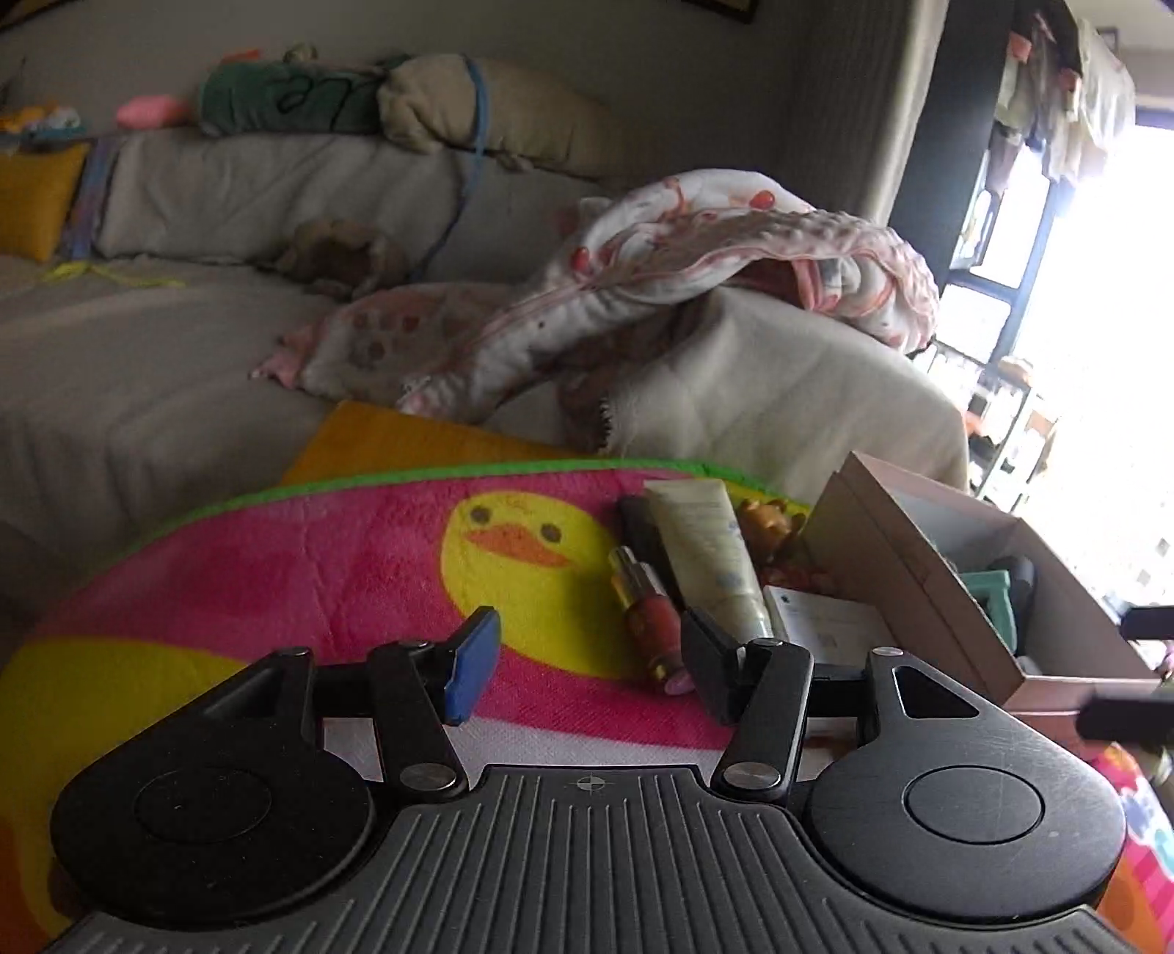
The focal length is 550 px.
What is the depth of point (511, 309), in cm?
39.5
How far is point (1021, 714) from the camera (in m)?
0.154
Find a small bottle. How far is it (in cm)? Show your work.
Location: (650, 614)
Edges: (628, 632), (675, 608)
Size in the image = sqrt((675 - 628)**2 + (632 - 608)**2) = 53 px
Actual size ~ 2.1 cm
Depth = focal length * actual size / size in the image = 550 * 2.1 / 53 = 21.8 cm
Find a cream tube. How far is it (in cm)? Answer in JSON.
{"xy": [695, 518], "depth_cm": 27.0}
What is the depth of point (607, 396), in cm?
35.4
